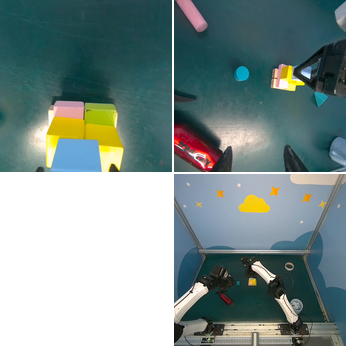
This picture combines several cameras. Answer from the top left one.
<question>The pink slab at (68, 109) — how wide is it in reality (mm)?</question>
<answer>16 millimeters</answer>
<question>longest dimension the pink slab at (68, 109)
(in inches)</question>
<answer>1.2 inches</answer>
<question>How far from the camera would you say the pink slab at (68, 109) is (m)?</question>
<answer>0.131 meters</answer>
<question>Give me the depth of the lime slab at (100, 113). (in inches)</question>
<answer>5.1 inches</answer>
